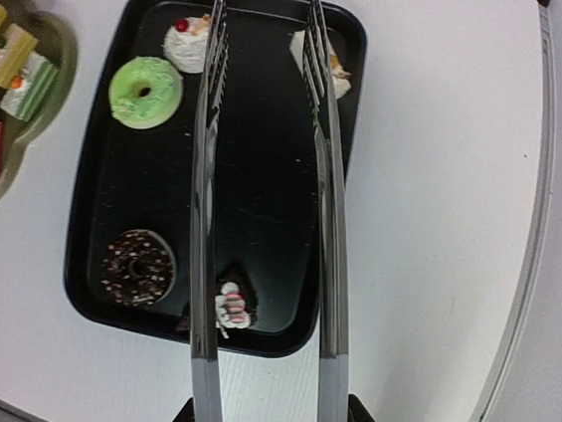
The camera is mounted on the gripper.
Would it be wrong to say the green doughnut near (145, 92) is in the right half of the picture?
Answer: Yes.
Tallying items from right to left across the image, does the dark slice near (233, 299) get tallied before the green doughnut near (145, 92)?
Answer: Yes.
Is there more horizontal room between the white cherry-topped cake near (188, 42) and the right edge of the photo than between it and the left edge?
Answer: Yes.
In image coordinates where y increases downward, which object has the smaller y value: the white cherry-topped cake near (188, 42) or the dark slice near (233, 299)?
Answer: The white cherry-topped cake.
